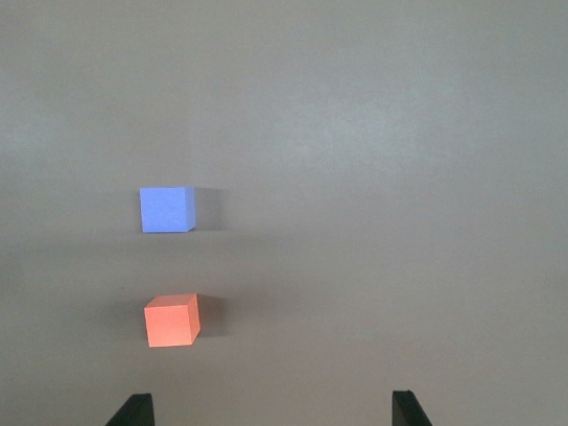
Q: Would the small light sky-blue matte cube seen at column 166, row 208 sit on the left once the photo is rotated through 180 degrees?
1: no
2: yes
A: 1: no
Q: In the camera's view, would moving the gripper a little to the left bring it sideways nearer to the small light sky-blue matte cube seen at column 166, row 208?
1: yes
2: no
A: 1: yes
